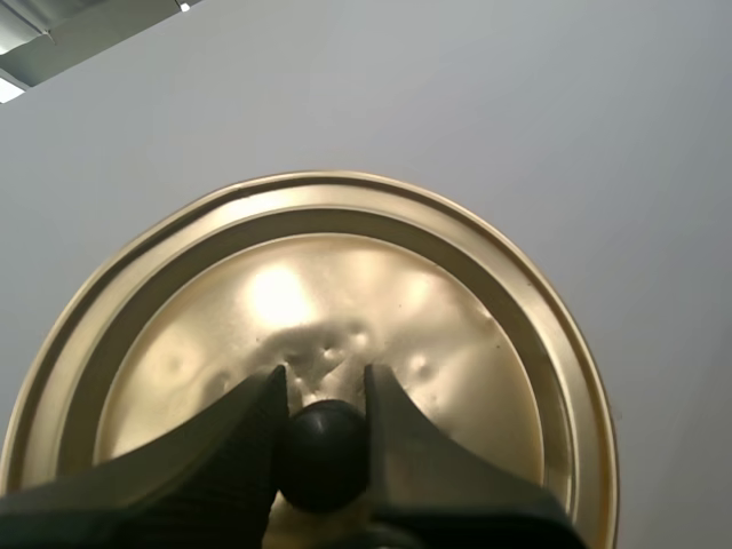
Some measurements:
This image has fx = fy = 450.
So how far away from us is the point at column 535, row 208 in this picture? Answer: 35.8 centimetres
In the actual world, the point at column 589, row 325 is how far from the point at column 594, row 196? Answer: 10.8 centimetres
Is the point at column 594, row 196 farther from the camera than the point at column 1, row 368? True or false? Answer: true
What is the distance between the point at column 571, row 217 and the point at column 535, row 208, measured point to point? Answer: 3.1 centimetres
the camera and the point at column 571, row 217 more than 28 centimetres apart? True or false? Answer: true
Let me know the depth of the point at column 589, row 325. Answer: 37.2 centimetres
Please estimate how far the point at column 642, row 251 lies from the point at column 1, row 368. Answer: 49.5 centimetres
